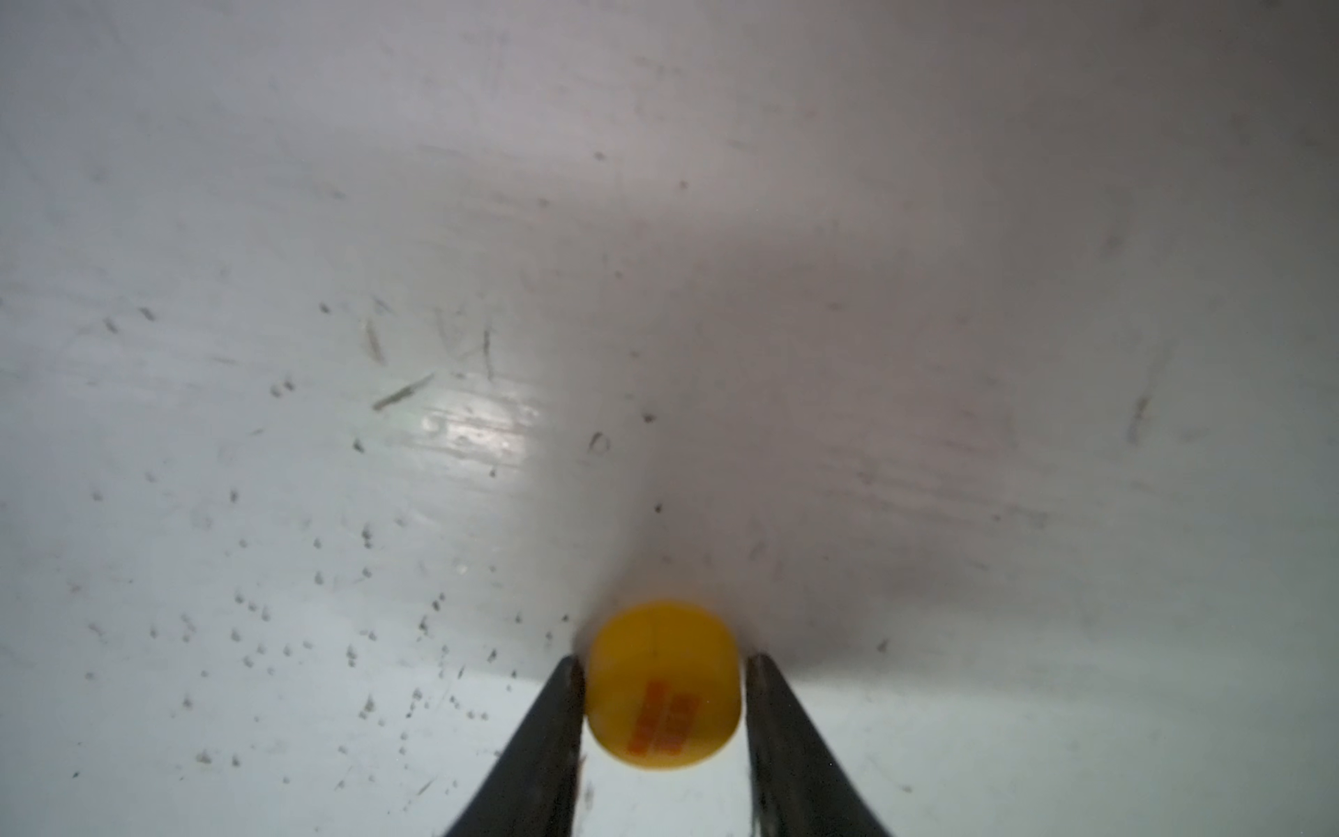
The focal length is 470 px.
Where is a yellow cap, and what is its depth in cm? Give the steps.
Location: (662, 664)
Edge pixels: (586, 684), (739, 684)
Apparent span = 739 - 586 = 153 px
True span: about 2.7 cm
Depth = focal length * true span / apparent span = 470 * 2.7 / 153 = 8.3 cm
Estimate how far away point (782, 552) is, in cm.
8.7
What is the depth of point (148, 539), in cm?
8.2
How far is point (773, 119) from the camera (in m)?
0.061
